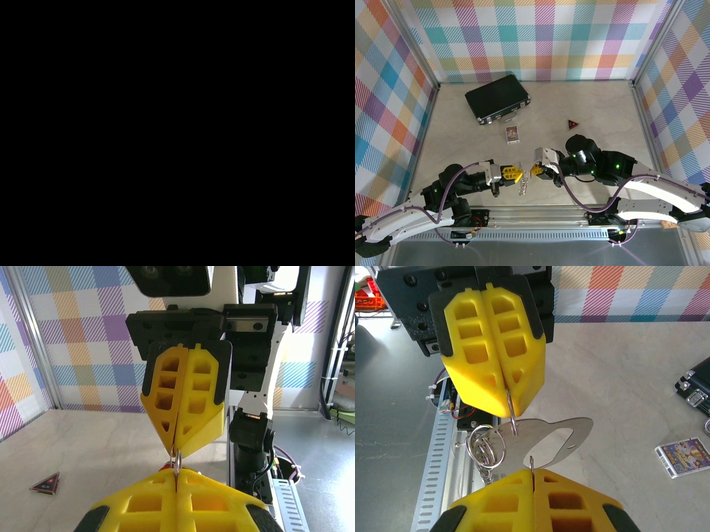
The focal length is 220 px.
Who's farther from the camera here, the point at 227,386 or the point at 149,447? The point at 149,447
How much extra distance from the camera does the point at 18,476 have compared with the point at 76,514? 11.2 cm
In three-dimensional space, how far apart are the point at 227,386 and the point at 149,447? 51.9 cm
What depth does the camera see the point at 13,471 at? 56.3 cm
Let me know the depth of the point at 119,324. 76.1 cm
